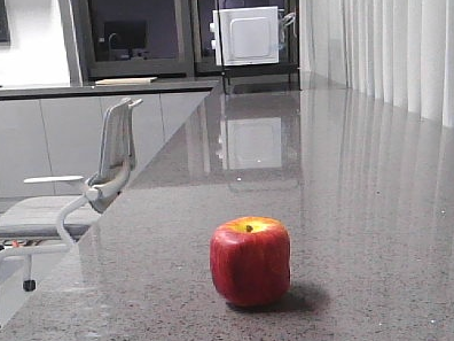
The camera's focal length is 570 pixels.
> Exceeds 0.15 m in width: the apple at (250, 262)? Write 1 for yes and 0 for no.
0
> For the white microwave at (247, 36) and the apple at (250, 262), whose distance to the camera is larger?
white microwave
